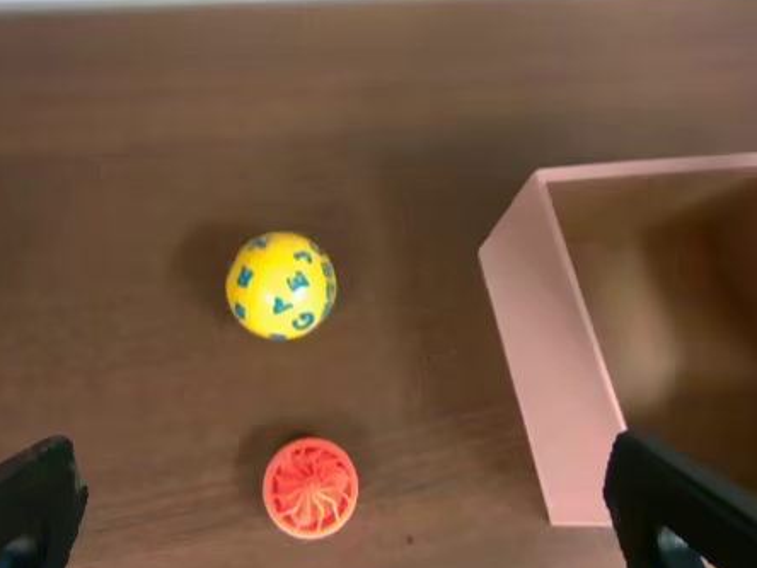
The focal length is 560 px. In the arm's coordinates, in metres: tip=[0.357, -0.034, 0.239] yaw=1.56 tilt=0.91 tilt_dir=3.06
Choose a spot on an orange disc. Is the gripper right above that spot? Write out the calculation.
Orange disc: at (311, 485)
Spot straight below the gripper: (310, 512)
Error right in the picture: about 0.000 m
Error up in the picture: about 0.014 m
Picture right, in the arm's axes = (cos(yaw), sin(yaw)) = (cos(1.56), sin(1.56)) = (0.011, 1.000)
Picture up, in the arm's axes = (-sin(yaw), cos(yaw)) = (-1.000, 0.011)
Move = error right * picture right + error up * picture up = 0.000 * (0.011, 1.000) + 0.014 * (-1.000, 0.011) = (-0.014, 0.000) m
Goal = tip + move = (0.357, -0.034) + (-0.014, 0.000) = (0.343, -0.034) m
Distance to move = sqrt((-0.014)^2 + 0.000^2) = 0.014 m
Lined up (within 0.02 m)? 0.014 < 0.02, so yes
